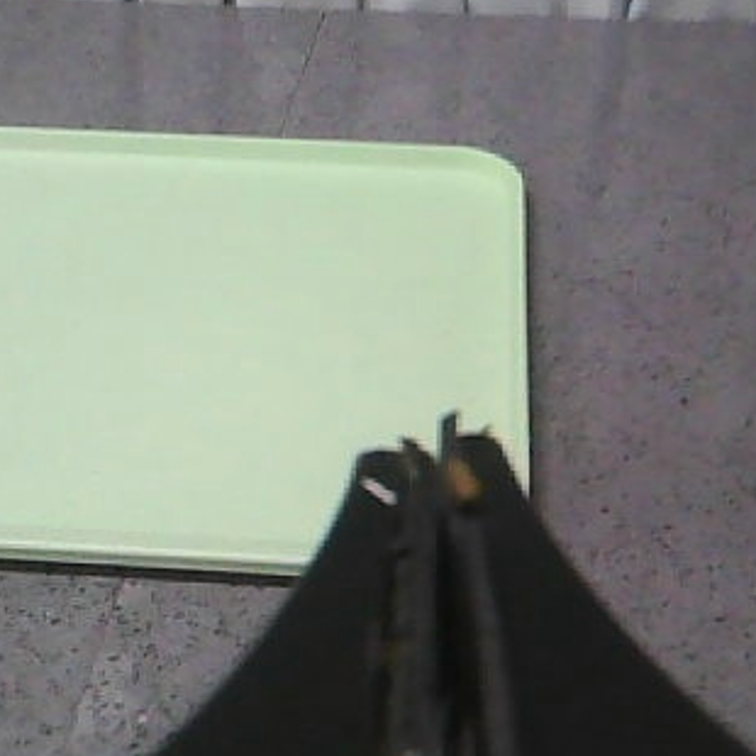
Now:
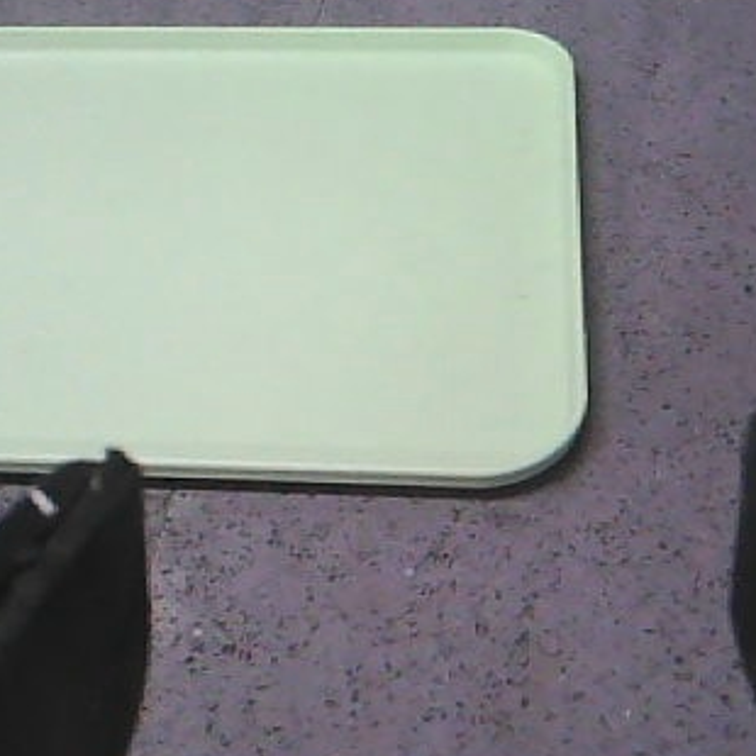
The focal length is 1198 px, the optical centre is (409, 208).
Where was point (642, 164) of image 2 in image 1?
[587, 280]
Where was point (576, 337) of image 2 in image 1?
[521, 441]
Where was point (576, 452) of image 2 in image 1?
hidden
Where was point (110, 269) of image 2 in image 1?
[72, 361]
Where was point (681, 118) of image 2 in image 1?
[625, 238]
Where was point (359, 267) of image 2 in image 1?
[315, 367]
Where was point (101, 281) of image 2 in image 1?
[62, 373]
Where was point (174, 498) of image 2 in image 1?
[124, 586]
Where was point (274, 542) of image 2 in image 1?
[220, 632]
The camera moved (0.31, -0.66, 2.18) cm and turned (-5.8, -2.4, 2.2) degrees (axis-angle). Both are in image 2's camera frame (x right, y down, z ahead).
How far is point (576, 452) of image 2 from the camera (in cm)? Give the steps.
Same point in image 1: hidden, so can't triangulate
Depth by eye ≈ 37.7 cm
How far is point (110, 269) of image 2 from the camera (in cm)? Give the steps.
Same point in image 1: (72, 361)
Lens distortion: small
Without the rotation = (72, 361) rotated by (5.8, 2.4, -2.2) degrees = (132, 250)
Shift in x = 132 − 110 = 22 px
Pixels from centre = 132 − 409 = -277 px
Depth = (focal length × move right − pixels from centre × move ahead) / shift = (1198 × 0.31 − (-277) × 2.18) / 22 = (371.38 − (-603.86)) / 22 = 975.24 / 22 = 44.3 cm
